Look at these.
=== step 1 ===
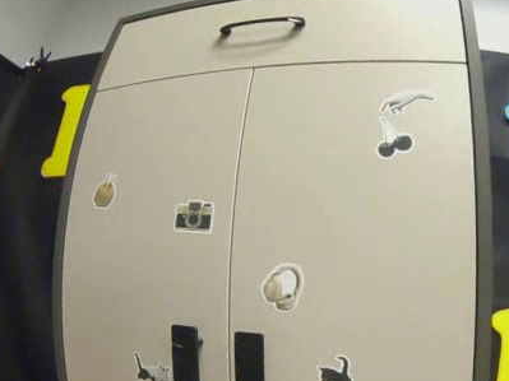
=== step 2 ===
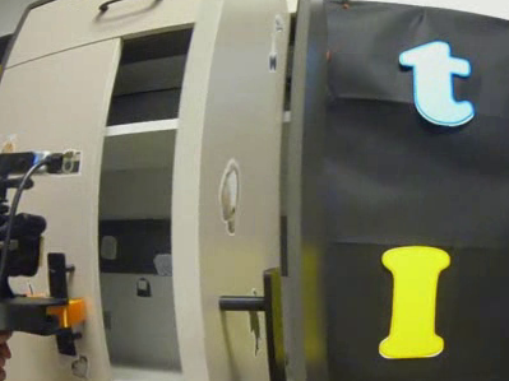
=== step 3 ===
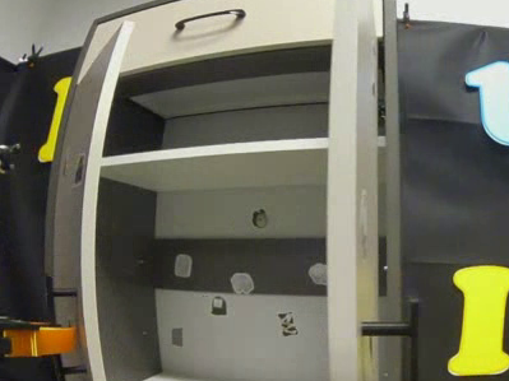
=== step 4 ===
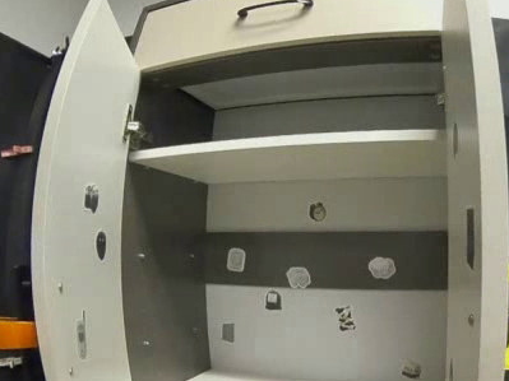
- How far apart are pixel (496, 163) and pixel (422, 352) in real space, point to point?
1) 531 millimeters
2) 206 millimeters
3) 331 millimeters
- 1) 531 millimeters
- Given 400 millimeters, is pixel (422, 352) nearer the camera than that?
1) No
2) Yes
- 1) No
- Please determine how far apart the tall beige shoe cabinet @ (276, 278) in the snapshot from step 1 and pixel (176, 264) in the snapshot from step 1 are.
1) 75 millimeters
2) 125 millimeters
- 2) 125 millimeters
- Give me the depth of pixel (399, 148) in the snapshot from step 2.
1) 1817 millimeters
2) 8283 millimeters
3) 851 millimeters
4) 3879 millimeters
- 3) 851 millimeters
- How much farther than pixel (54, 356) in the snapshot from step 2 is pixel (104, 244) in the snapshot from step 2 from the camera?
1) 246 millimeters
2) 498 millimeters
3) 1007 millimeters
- 1) 246 millimeters
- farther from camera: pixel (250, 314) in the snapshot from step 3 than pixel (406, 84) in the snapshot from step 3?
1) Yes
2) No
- 2) No
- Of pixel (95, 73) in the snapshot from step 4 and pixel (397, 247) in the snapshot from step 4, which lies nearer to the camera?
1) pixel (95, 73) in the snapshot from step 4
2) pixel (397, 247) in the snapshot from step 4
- 1) pixel (95, 73) in the snapshot from step 4
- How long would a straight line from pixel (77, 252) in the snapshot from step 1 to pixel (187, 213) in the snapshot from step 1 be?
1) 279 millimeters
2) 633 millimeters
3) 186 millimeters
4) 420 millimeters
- 3) 186 millimeters
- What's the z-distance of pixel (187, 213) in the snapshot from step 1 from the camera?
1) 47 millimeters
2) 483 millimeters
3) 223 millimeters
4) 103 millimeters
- 2) 483 millimeters
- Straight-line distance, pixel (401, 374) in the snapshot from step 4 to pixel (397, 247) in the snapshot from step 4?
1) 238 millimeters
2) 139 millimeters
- 1) 238 millimeters
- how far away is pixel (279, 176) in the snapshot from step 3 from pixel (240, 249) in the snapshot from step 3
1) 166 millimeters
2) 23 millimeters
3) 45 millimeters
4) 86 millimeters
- 1) 166 millimeters
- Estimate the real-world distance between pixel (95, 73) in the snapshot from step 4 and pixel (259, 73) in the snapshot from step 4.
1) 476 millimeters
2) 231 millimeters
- 2) 231 millimeters
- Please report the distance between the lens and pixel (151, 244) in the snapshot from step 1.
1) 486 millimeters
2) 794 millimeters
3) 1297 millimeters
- 1) 486 millimeters
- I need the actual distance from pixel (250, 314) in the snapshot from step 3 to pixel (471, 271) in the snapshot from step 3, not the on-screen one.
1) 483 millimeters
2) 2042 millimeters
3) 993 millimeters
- 1) 483 millimeters
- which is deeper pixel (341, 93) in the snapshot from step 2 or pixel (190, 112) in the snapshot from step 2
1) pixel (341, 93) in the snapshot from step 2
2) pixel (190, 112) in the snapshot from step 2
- 1) pixel (341, 93) in the snapshot from step 2
